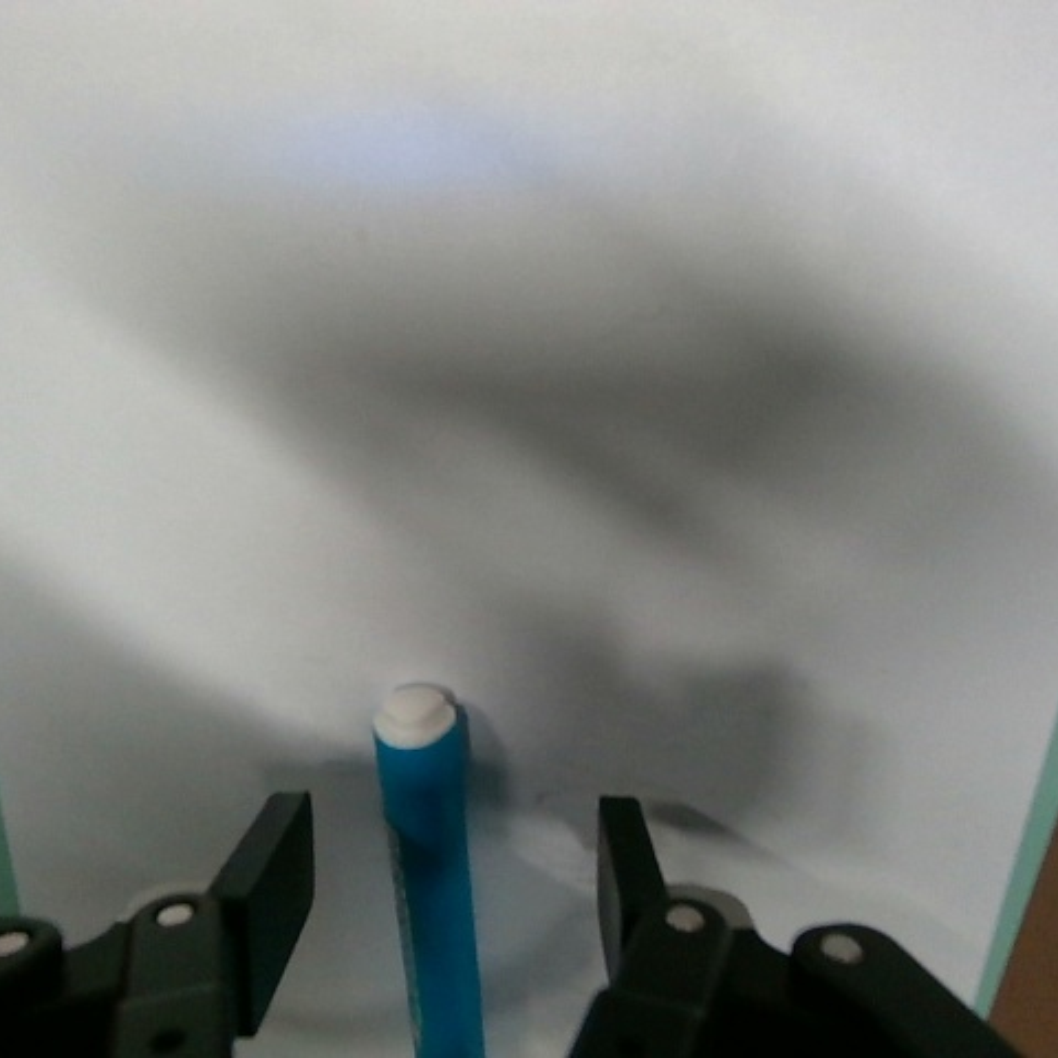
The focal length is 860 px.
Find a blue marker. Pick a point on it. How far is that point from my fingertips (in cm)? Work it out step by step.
Where the fingertips would meet: pixel (460, 843), depth ≈ 16.4 cm
Blue marker: pixel (419, 728), depth ≈ 15.4 cm
Ahead = object depth − fingertip depth = 15.4 − 16.4 = -1.0 cm
Right of the fingertips ≈ -0.7 cm
Down from the fingertips ≈ -2.4 cm
Total distance = √(ahead² + right² + down²) = √((-1.0)² + (-0.7)² + (-2.4)²) = 2.7 cm
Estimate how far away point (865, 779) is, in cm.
15.8
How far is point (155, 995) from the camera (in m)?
0.097
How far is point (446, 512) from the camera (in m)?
0.152
